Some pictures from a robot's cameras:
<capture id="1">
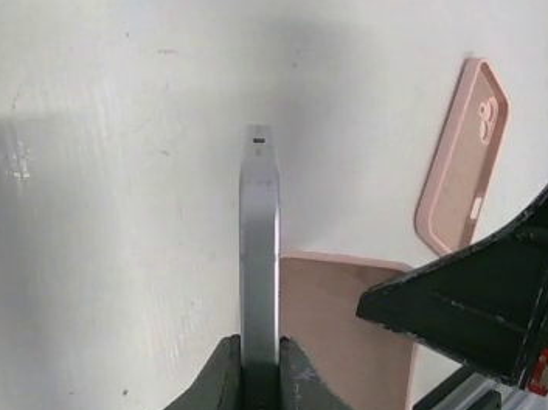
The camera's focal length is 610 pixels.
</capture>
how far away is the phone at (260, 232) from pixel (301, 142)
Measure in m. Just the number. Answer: 0.23
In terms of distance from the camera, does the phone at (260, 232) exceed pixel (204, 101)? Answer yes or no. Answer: no
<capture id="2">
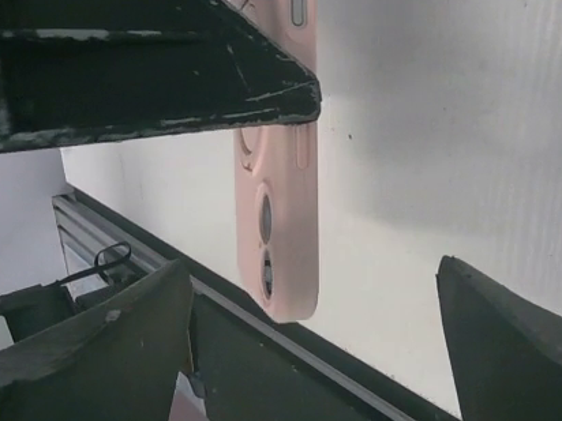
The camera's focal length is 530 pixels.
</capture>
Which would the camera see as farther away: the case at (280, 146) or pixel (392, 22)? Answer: pixel (392, 22)
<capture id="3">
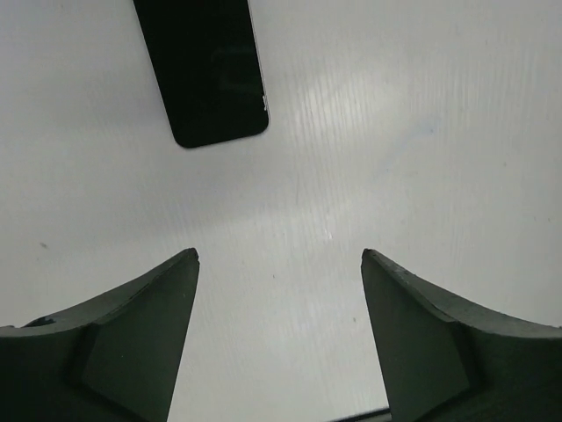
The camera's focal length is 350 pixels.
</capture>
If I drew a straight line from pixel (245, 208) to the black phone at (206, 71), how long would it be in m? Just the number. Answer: 0.10
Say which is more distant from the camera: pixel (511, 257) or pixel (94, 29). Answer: pixel (511, 257)
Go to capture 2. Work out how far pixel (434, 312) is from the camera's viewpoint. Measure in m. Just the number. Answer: 0.26
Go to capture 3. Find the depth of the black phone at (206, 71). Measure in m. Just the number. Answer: 0.23
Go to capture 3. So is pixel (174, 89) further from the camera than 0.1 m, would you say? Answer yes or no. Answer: yes
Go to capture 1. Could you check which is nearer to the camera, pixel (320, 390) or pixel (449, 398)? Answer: pixel (320, 390)
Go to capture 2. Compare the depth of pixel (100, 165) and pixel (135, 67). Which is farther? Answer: pixel (100, 165)
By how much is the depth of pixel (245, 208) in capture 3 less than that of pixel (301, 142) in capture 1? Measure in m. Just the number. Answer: 0.07
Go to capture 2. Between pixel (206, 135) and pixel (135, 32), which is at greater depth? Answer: pixel (206, 135)
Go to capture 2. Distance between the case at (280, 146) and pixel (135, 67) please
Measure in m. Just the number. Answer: 0.05
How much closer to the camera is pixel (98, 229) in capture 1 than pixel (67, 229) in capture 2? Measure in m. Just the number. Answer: 0.49
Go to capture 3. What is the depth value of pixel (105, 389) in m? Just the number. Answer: 0.07
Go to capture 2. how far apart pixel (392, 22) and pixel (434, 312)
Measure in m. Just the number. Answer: 0.14
